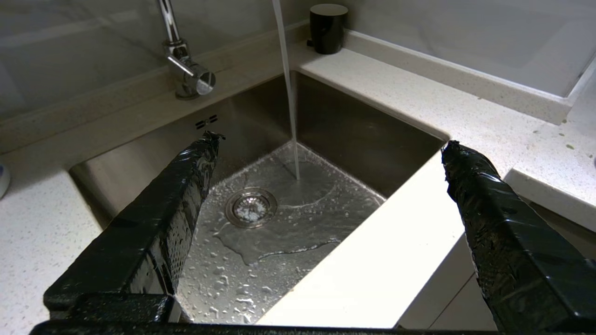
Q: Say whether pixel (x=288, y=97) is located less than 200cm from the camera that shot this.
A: Yes
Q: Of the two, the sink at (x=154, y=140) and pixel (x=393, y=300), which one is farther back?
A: The sink at (x=154, y=140)
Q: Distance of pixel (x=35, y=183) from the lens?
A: 45cm
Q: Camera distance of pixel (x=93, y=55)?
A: 52cm
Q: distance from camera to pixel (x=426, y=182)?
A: 44cm
